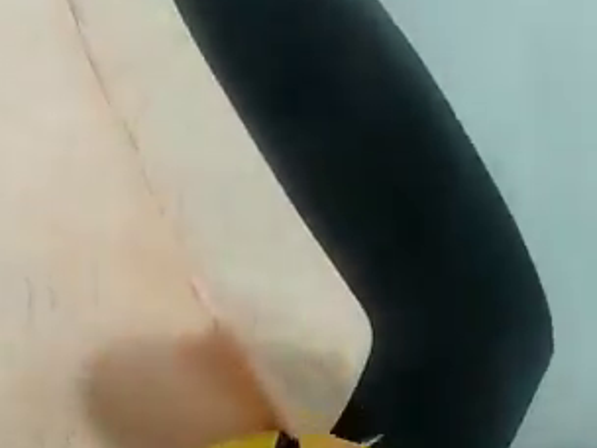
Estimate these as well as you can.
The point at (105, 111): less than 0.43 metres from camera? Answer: Yes.
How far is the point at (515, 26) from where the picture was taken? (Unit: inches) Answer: 14.1 inches.
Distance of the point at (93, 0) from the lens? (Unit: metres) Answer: 0.191 metres.
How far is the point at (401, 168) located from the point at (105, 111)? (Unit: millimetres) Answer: 212 millimetres.
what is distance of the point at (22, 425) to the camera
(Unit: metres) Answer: 0.101 metres.
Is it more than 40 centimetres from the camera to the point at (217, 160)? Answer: No.
